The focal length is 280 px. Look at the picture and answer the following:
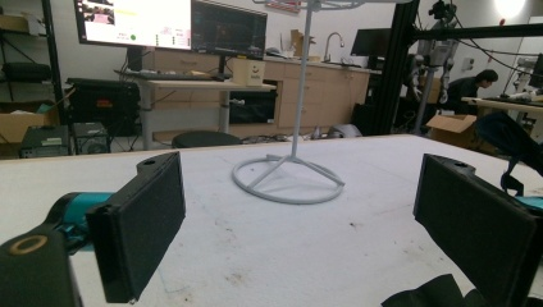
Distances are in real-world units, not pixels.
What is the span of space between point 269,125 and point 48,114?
1947 millimetres

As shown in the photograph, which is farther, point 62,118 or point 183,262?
point 62,118

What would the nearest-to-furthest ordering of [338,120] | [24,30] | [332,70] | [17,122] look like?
1. [17,122]
2. [24,30]
3. [332,70]
4. [338,120]

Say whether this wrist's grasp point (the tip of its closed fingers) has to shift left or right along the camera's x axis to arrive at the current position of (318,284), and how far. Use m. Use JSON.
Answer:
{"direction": "right", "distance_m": 0.021}

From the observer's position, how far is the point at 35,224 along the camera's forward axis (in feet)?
0.707

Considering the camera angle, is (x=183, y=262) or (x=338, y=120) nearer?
(x=183, y=262)

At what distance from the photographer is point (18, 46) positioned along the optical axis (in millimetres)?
2329

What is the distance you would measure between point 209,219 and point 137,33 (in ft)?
5.175

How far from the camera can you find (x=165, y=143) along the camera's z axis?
1.985m

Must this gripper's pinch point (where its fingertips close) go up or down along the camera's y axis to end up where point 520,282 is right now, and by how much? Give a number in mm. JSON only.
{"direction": "down", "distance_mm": 20}

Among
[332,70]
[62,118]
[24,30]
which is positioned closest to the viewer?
[24,30]

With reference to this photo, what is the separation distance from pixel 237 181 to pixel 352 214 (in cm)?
13.2

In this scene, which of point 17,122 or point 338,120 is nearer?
point 17,122

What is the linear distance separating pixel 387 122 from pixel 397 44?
0.423m

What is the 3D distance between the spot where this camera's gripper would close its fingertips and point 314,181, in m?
0.246

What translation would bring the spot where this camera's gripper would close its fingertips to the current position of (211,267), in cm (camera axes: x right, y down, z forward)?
(-5.1, 7.1, 7.6)

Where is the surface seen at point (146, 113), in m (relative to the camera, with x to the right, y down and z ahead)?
(-0.771, -0.250, 1.707)

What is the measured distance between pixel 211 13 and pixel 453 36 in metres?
1.361

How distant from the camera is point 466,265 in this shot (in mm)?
74

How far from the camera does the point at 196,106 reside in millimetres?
2226

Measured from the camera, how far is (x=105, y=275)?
0.202 feet

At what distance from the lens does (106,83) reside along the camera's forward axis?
2.397m

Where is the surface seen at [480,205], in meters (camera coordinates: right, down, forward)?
(0.052, 0.013, 0.069)

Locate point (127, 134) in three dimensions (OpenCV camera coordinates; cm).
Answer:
(-133.9, -17.4, 256.7)

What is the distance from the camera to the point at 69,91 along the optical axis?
2.299 metres

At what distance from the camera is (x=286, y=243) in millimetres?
224

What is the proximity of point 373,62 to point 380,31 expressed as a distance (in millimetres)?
389
